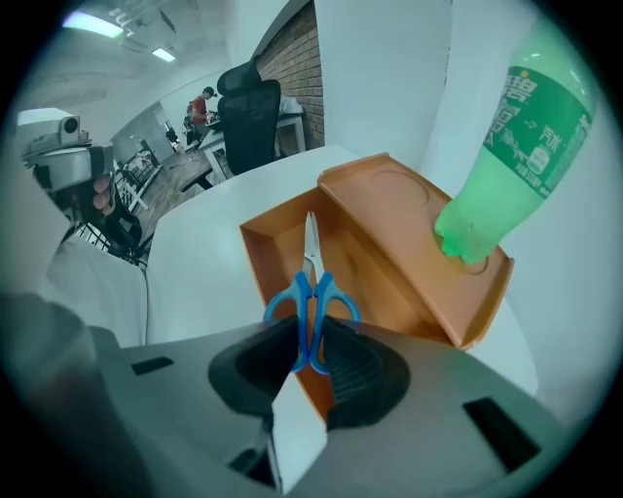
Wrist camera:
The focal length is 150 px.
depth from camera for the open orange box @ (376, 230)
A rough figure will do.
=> roughly 15 centimetres
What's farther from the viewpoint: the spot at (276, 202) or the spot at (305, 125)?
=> the spot at (305, 125)
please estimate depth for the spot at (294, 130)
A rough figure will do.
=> roughly 99 centimetres
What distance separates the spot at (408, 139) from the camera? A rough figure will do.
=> roughly 22 centimetres
